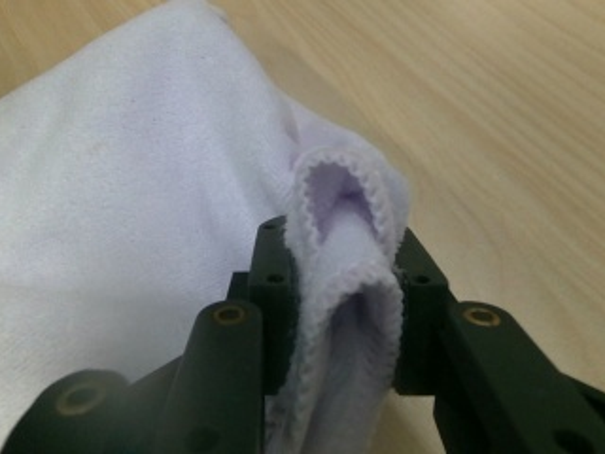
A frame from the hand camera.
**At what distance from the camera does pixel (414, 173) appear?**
Roughly 16.5 centimeters.

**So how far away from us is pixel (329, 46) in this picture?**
About 19.8 centimeters from the camera.

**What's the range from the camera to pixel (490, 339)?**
Maybe 6.4 centimeters.

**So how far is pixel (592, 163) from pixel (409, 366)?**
About 12.8 centimeters.

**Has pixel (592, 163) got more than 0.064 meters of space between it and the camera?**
Yes

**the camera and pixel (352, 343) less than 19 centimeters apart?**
Yes

